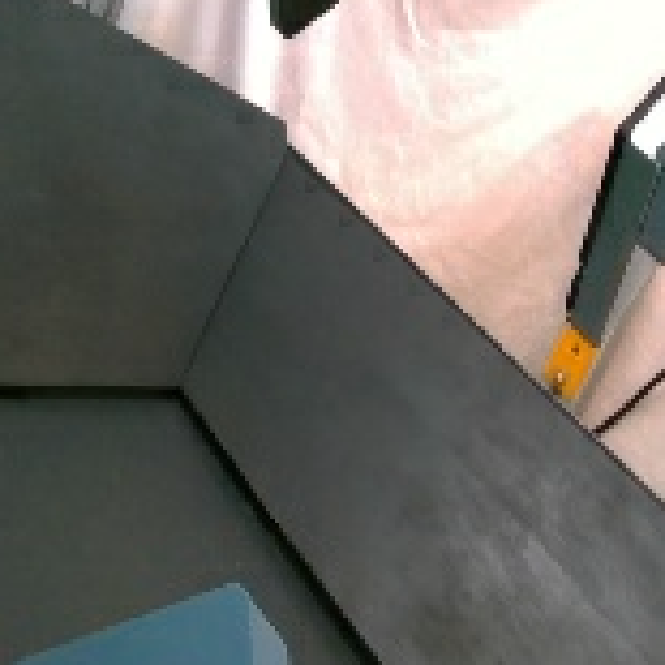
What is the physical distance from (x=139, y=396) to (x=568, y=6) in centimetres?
47.6

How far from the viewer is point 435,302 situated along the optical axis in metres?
0.550

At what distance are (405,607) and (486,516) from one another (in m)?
0.074

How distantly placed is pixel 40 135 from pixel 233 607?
0.357 meters

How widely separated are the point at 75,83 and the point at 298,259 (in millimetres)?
202

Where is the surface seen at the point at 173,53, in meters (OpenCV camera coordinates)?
(-0.215, -0.285, 0.917)

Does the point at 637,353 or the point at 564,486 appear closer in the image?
the point at 564,486

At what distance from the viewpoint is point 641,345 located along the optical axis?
561 mm

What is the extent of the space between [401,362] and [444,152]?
23.0cm

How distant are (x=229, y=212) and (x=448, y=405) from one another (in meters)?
0.227

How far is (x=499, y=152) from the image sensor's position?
0.638m

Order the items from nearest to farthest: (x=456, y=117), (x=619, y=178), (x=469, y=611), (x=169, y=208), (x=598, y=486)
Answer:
(x=619, y=178) < (x=469, y=611) < (x=598, y=486) < (x=169, y=208) < (x=456, y=117)

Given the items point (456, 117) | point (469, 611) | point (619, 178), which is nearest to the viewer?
point (619, 178)

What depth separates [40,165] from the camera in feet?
1.474

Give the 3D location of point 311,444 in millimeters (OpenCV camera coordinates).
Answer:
(-14, 60, 498)

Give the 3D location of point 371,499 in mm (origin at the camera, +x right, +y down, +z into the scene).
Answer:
(28, 87, 475)

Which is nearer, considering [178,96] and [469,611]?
[469,611]

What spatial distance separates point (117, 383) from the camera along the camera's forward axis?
48.7 centimetres

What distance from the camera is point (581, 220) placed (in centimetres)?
57.4

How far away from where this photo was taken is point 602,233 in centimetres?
11.2

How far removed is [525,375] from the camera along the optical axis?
51.5 cm

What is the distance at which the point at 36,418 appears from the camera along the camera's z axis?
16.99 inches
